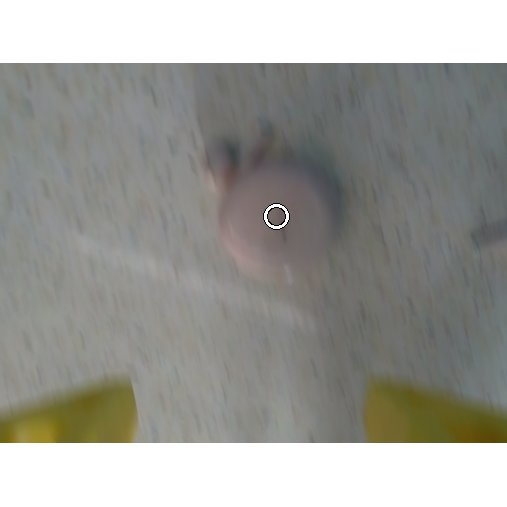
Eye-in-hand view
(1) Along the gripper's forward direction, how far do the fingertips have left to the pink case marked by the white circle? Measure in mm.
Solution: 70 mm
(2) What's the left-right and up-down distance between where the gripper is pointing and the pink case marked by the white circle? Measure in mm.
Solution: right 11 mm / up 22 mm
